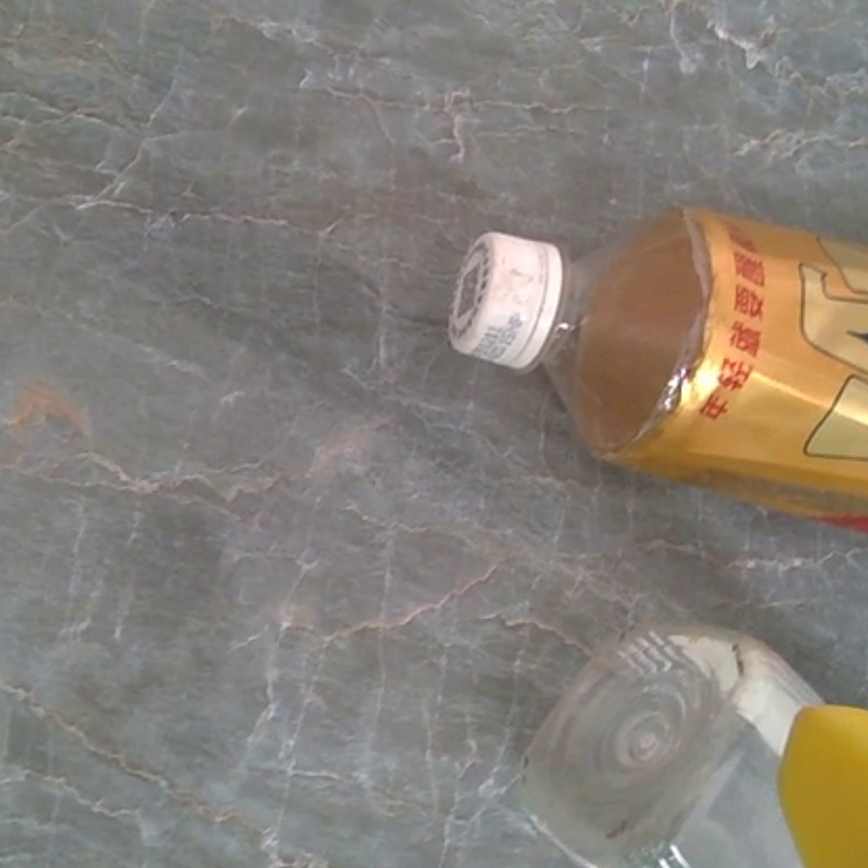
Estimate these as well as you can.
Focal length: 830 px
Relative to my fingertips, how far to the side is the gold-labelled bottle at [791, 363]? I need it in inches.
right by 3.6 in
Please tell me how far I should go up or down in the end effector's frame to center on the gold-labelled bottle at [791, 363]. I need it in inches.
up by 0.3 in
3 in forward along the gripper axis — would that still leave it short of the gold-labelled bottle at [791, 363]?
yes
